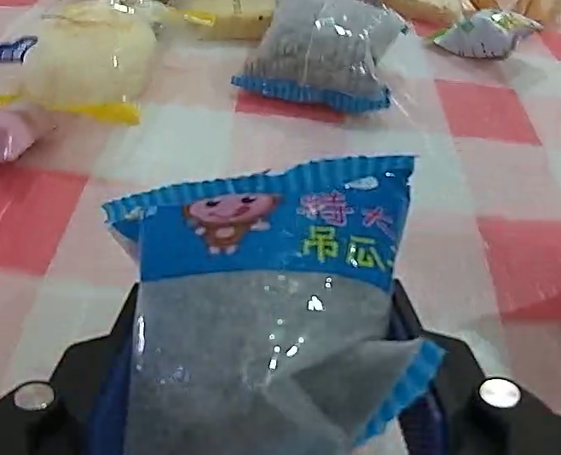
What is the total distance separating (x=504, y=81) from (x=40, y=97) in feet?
0.88

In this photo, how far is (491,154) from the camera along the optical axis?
0.25 metres

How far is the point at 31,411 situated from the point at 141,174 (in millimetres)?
158

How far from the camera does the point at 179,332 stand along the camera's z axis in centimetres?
9.5

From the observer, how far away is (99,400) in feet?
0.26

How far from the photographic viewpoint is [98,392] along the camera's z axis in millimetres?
81

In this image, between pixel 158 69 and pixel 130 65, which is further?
pixel 158 69

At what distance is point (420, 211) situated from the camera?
8.59 inches

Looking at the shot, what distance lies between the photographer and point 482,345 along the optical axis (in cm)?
17.4

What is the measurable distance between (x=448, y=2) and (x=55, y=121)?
285 mm

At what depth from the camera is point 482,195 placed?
22.8cm

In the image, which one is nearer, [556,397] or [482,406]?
[482,406]

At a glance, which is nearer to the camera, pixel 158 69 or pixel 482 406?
pixel 482 406

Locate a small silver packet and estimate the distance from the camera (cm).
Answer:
[485,30], 30.0 cm

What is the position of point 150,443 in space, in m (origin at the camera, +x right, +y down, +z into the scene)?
(-0.023, 0.039, 0.087)

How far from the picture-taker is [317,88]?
0.26 m

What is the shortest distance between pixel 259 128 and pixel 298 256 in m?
0.16

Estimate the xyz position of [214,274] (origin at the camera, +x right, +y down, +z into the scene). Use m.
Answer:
(-0.013, 0.009, 0.101)
